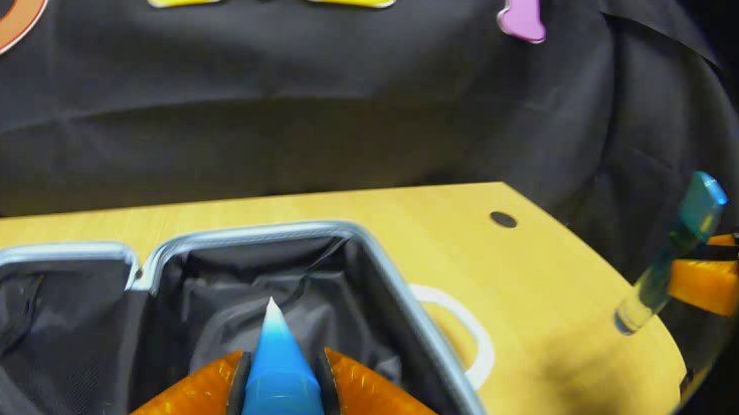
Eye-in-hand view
Depth estimate for the point at x=122, y=47, please. I need it in mm. Format: JSON
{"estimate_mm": 247}
Please tell me the depth of the point at x=427, y=204 as seen from the camera. I need it in mm. Format: JSON
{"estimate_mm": 520}
How far is the point at x=540, y=130 from me, looking through this camera? I need it in mm. Format: JSON
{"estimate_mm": 615}
Find which of the point at x=249, y=26 and the point at x=422, y=249 lies farther from the camera. Format: JSON
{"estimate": "point at x=422, y=249"}
the camera and the point at x=95, y=221 less than 800 mm apart? Format: JSON
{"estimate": true}
What's the 3D distance the point at x=122, y=47 to the point at x=540, y=130? I need it in mm. Format: JSON
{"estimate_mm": 759}
please estimate depth for the point at x=259, y=403
I need it in mm. Format: JSON
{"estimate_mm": 83}
